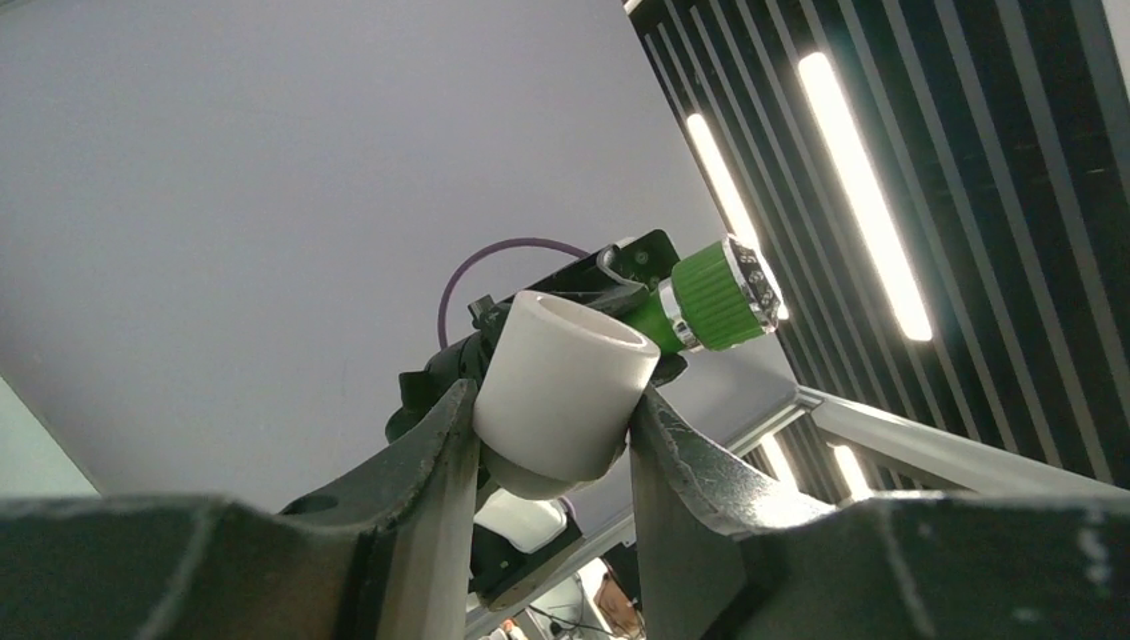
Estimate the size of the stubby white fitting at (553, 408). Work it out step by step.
Real span ≈ 4.1 cm
Opposite edges: (528, 469), (594, 310)
Span in the image = √((594 − 528)² + (469 − 310)²) = 172 px
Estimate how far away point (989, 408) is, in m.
2.169
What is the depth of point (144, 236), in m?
0.736
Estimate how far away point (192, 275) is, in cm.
75.6
